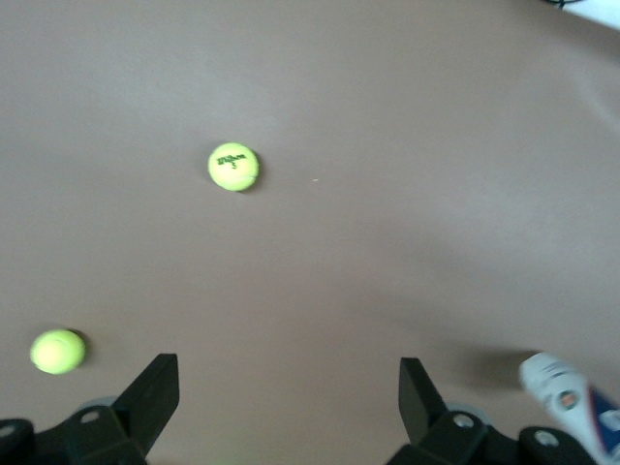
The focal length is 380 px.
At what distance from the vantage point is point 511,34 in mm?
546

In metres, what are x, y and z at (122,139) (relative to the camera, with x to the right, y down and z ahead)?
(-0.296, -0.152, 0.580)

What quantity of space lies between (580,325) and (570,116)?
34.1 centimetres

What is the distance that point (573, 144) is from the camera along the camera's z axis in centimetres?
57.3

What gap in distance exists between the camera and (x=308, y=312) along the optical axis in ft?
2.051

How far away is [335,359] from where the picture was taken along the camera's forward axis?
0.639 metres

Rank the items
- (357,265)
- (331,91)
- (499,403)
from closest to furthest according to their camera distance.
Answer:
(331,91), (357,265), (499,403)

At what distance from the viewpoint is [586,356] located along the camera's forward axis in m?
0.633

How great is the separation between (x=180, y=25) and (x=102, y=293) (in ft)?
1.450

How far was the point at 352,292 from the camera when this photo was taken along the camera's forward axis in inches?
24.33

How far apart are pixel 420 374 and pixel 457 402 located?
60.8 cm

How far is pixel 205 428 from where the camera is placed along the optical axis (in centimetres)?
66.5

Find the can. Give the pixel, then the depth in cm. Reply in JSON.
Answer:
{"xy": [572, 402], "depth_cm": 51.1}

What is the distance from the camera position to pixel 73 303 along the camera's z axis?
0.628 metres

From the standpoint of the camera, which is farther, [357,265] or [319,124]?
[357,265]

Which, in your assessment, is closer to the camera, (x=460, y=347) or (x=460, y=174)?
(x=460, y=174)

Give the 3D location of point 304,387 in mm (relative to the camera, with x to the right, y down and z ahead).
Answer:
(-14, 260, 648)

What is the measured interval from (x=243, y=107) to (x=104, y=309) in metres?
0.409
